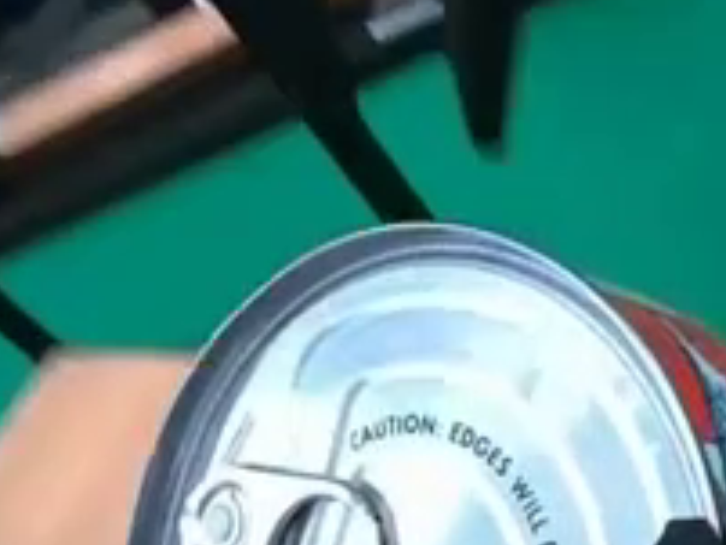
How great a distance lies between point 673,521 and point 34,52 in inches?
115.59

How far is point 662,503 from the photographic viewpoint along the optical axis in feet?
0.36

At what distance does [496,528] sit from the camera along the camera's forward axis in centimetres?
12.4

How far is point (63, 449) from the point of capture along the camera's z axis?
1.213 feet

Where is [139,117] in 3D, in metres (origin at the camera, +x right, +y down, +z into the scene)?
(-0.102, -0.073, 0.607)

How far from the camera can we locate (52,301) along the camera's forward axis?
54.9cm

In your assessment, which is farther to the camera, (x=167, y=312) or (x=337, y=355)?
(x=167, y=312)

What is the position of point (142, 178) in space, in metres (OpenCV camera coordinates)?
(-0.095, -0.041, 0.571)

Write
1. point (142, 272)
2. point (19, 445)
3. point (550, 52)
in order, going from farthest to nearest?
1. point (142, 272)
2. point (550, 52)
3. point (19, 445)

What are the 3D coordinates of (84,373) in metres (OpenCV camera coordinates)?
(-0.084, 0.032, 0.392)

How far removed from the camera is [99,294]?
1.732ft

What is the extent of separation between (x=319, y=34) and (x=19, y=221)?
474mm

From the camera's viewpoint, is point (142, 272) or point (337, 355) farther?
point (142, 272)

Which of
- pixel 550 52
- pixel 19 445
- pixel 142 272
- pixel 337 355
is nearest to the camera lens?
pixel 337 355

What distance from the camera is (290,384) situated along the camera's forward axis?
14.6 cm

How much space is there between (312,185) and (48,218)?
0.16 m

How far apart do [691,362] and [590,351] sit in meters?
0.01

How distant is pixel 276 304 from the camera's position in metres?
0.15

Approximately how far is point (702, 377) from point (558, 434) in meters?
0.02

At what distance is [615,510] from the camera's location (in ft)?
0.37

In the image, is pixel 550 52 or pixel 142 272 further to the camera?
pixel 142 272

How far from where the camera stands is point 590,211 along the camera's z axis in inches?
14.71

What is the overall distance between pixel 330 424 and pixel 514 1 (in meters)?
0.06
